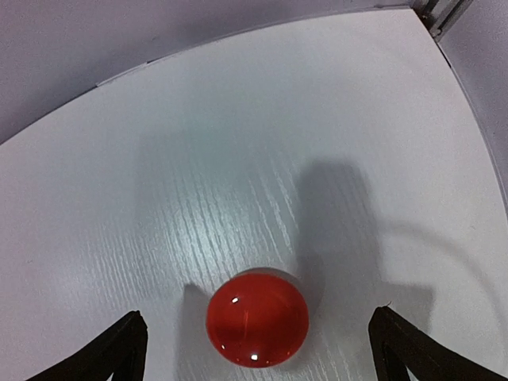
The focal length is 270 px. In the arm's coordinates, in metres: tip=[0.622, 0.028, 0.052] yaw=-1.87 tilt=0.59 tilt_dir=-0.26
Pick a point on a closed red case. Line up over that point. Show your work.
Closed red case: pixel (258, 317)
Spot straight below the gripper: (259, 313)
Offset right in the image ≈ 0.000 m
Offset up in the image ≈ -0.002 m
Image right, in the arm's axes = (cos(yaw), sin(yaw)) = (cos(-1.87), sin(-1.87)) = (-0.295, -0.956)
Image up, in the arm's axes = (-sin(yaw), cos(yaw)) = (0.956, -0.295)
Move = offset right * image right + offset up * image up = 0.000 * (-0.295, -0.956) + (-0.002) * (0.956, -0.295) = (-0.002, 0.001) m
Goal = tip + move = (0.622, 0.028) + (-0.002, 0.001) = (0.620, 0.029) m
Distance to move = sqrt((-0.002)^2 + 0.001^2) = 0.002 m
Lined up already (within 0.02 m)? 0.002 < 0.02, so yes
